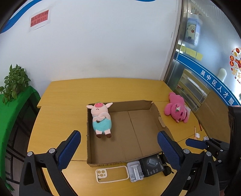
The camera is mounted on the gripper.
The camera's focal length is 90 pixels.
distance camera the grey stand @ (135,171)
=> around 0.337 m
I'd like to know the distance between the teal outfit @ (102,125) and the open cardboard box @ (162,122).
=> around 0.345 m
How far from the magenta plush @ (177,109) is the phone case @ (111,174)?
=> around 0.579 m
For this image, determine the depth of the open cardboard box @ (162,122).
=> around 0.506 m
Measure how much further back the magenta plush @ (177,109) is relative to the teal outfit @ (102,125).
=> around 0.143 m
